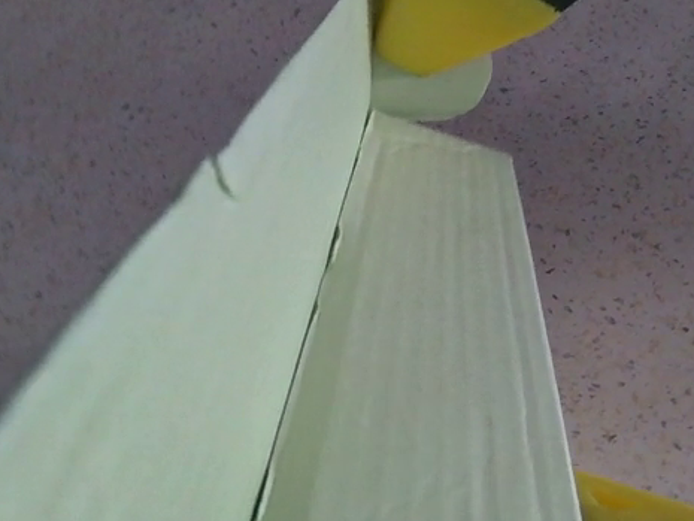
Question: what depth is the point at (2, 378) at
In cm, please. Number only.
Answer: 23.1

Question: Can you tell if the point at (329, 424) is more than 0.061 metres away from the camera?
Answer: Yep

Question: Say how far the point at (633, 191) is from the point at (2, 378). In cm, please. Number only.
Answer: 27.3

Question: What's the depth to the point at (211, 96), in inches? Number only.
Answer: 12.0

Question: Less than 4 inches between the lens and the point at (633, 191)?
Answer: Nope

